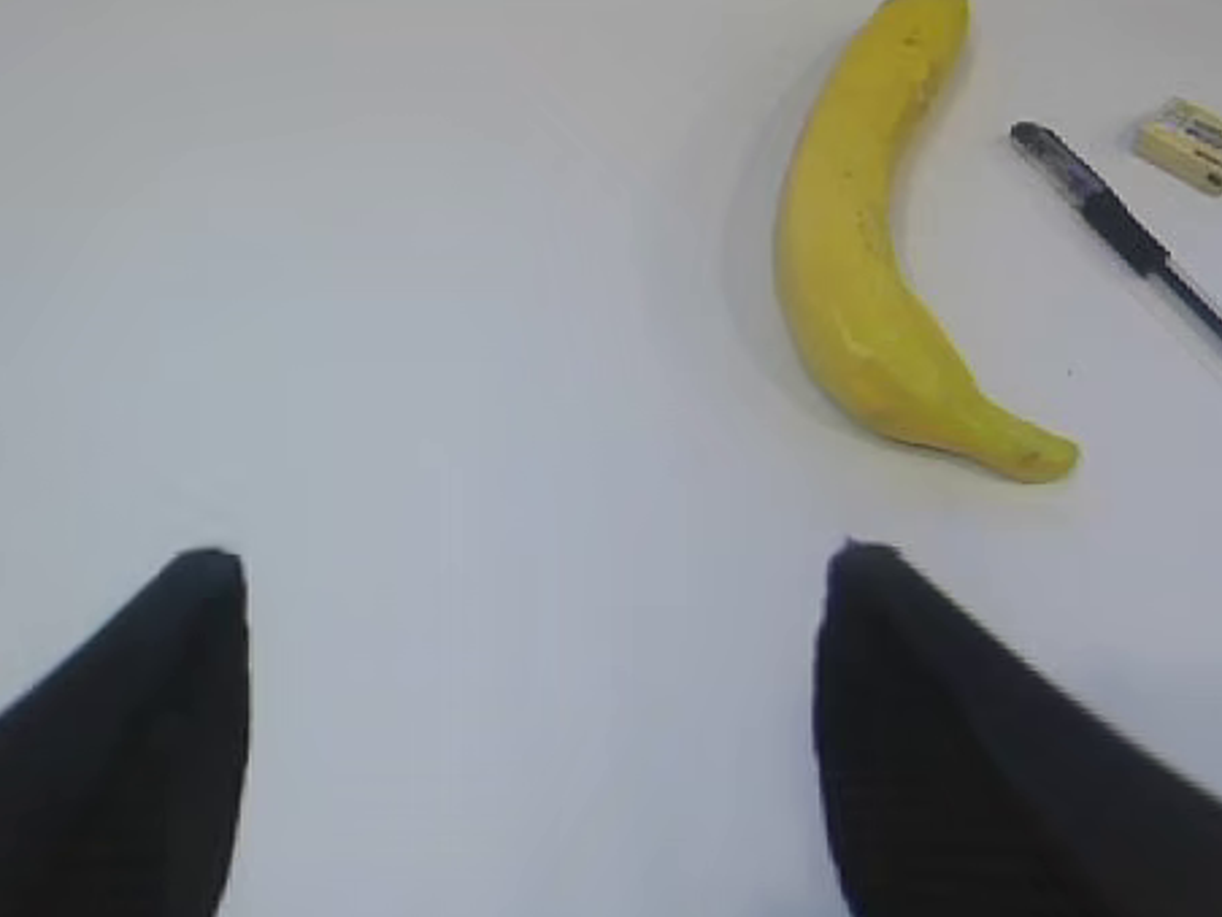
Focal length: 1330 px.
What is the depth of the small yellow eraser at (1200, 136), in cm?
45.5
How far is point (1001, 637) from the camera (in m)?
0.351
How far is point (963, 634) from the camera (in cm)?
10.0
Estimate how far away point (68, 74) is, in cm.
51.5
